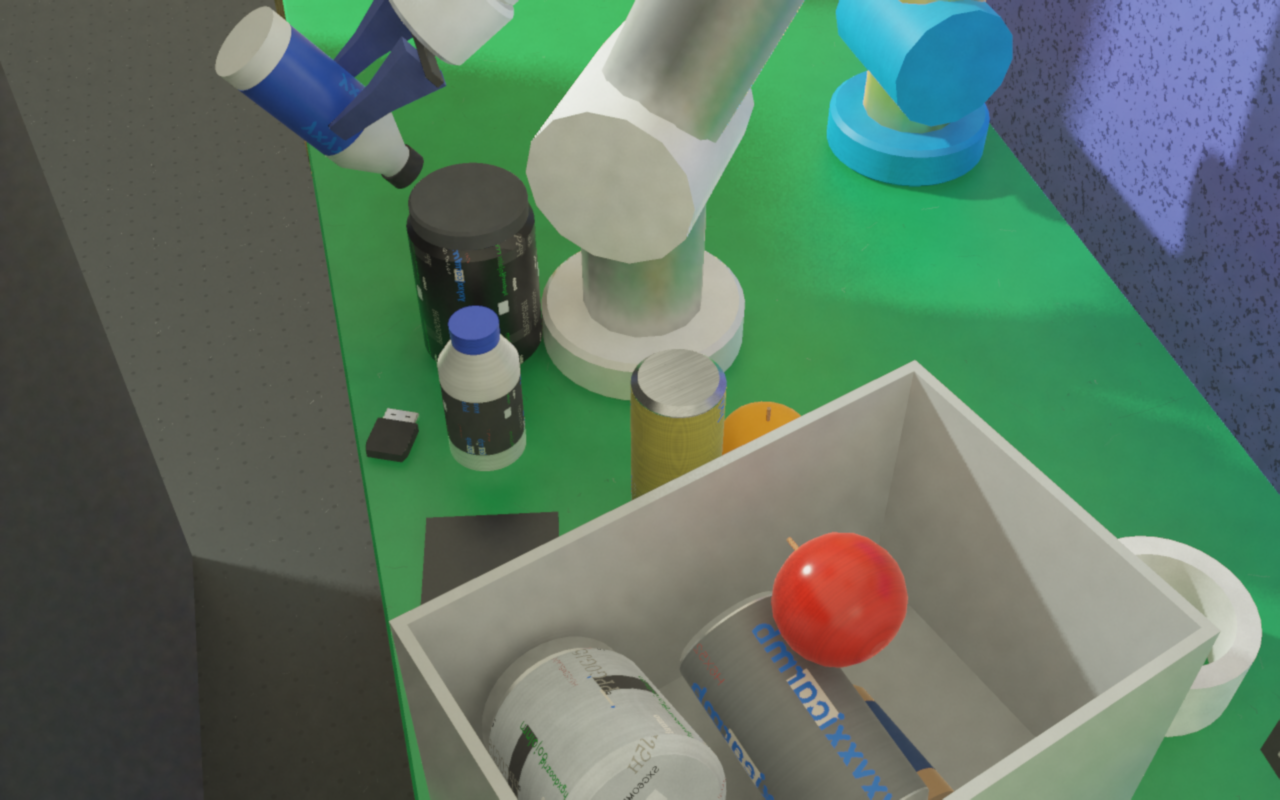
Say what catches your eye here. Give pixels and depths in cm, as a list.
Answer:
- bottle (481,392): 82.2 cm

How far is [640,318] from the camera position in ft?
2.95

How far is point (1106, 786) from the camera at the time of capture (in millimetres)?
645

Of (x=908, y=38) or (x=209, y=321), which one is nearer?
(x=908, y=38)

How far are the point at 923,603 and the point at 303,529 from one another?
1352mm

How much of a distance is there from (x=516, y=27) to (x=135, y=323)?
127.3 cm

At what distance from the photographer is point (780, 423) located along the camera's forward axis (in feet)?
2.70

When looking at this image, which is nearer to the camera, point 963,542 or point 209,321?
point 963,542

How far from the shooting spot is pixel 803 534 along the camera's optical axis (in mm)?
739

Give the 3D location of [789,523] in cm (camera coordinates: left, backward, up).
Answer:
(-8.0, -72.3, -6.6)

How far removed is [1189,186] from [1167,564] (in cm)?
52.5

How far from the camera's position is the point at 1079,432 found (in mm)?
897

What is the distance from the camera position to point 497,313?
0.89m

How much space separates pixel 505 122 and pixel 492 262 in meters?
0.32

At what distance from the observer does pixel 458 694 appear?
0.65m

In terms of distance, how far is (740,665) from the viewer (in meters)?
0.64

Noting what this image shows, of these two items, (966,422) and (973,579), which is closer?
(966,422)

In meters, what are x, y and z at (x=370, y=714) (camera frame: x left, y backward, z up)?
(0.349, -1.751, -0.407)
